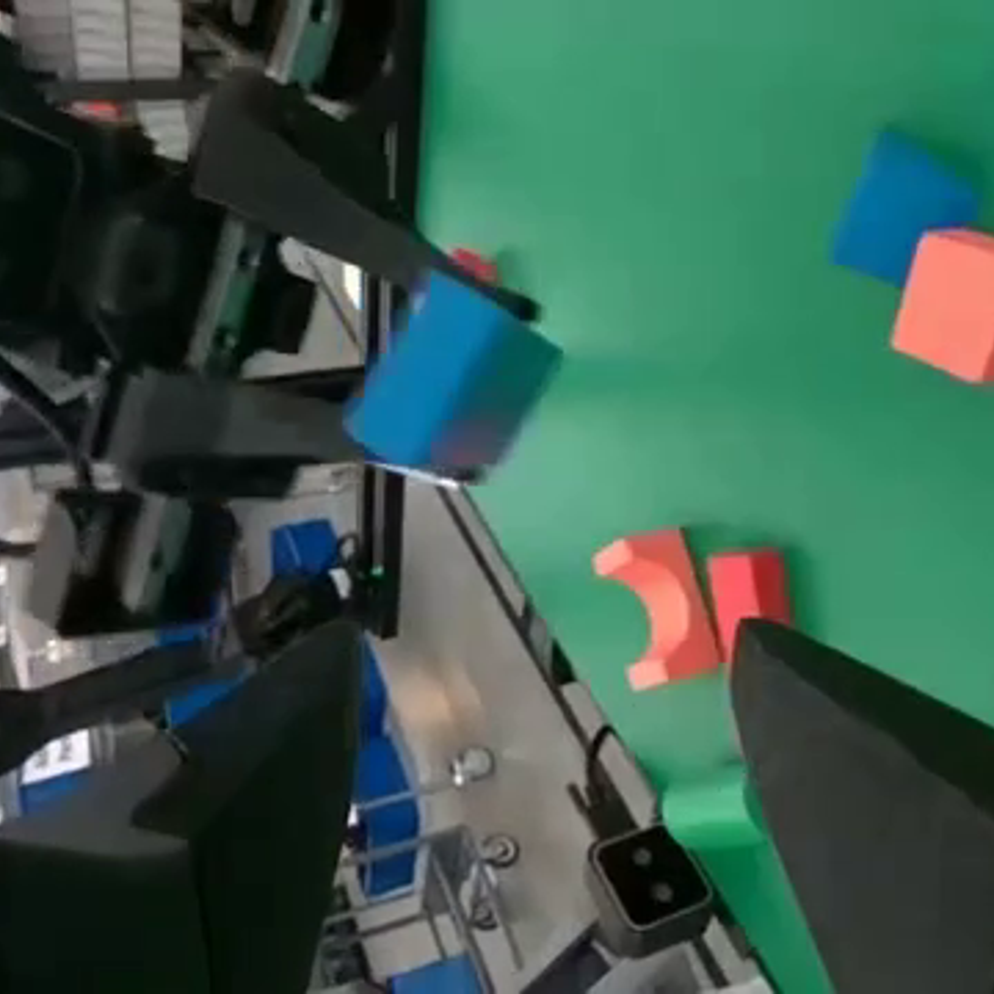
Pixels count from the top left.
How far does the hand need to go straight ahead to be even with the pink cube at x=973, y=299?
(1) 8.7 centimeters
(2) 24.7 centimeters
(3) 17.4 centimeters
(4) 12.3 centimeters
(4)

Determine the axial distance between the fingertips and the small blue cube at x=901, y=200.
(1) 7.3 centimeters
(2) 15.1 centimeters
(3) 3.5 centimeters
(2)

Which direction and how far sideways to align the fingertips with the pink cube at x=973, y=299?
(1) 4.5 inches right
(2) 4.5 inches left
(1)

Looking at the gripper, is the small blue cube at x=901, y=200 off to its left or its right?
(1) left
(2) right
(2)

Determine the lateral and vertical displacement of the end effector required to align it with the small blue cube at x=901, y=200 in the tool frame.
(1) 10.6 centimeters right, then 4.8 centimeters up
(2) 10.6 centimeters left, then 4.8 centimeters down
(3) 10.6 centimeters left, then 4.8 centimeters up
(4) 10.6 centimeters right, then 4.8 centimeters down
(1)

